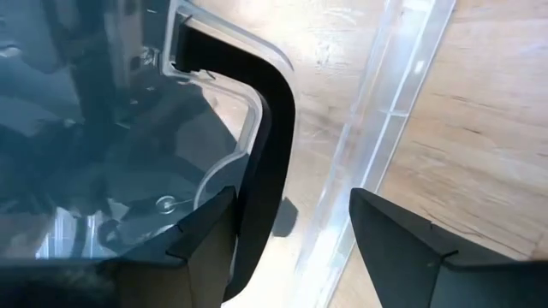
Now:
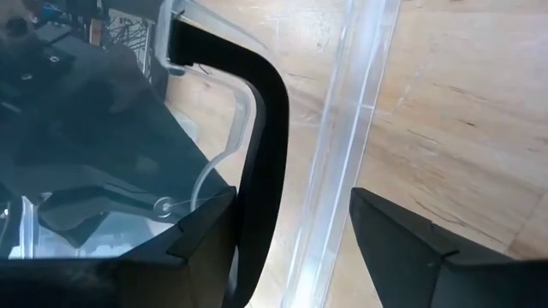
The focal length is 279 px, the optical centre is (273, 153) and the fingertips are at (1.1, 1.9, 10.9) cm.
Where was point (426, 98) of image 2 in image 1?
[429, 109]
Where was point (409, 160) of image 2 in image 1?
[417, 171]
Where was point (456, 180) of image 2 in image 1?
[467, 189]
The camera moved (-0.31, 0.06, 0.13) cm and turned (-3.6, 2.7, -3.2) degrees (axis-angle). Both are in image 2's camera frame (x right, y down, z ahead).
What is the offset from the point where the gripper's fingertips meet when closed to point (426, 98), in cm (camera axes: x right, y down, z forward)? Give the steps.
Match in image 1: (429, 109)
Lens distortion: small
With the camera's turn undone = (429, 109) rotated by (3.6, -2.7, 3.2) degrees = (416, 101)
Parallax in x = 416 - 426 = -10 px
Pixels from centre = 416 - 273 = 143 px
Depth = (focal length · move right - pixels from centre · move ahead) / parallax = (279 · (-0.31) - 143 · 0.13) / (-10) = (-86.49 - 18.59) / (-10) = -105.08 / (-10) = 10.5 cm
Right of the camera = (x - centre x) · depth / focal length = (426 - 273) · 10.5 / 279 = 5.8 cm
Down from the camera = (y - centre y) · depth / focal length = (98 - 153) · 10.5 / 279 = -2.1 cm
Offset = (right, down, depth) - fingertips = (5.8, -2.1, 10.5) - (1.1, 1.9, 10.9) = (4.7, -4.0, -0.4) cm
Between the fingers? no
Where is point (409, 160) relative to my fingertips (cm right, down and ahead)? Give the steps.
Match in image 1: (417, 171)
Lens distortion: small
With the camera's turn undone = (417, 171) rotated by (3.6, -2.7, 3.2) degrees = (400, 161)
Parallax in x = 400 - 409 = -9 px, too small to triangulate
Estimated depth ≈ 11.0 cm
Right of the camera = (x - centre x) · depth / focal length = (409 - 273) · 11.0 / 279 = 5.4 cm
Down from the camera = (y - centre y) · depth / focal length = (160 - 153) · 11.0 / 279 = 0.3 cm
Offset = (right, down, depth) - fingertips = (5.4, 0.3, 11.0) - (1.1, 1.9, 10.9) = (4.3, -1.6, 0.1) cm
Between the fingers? maybe
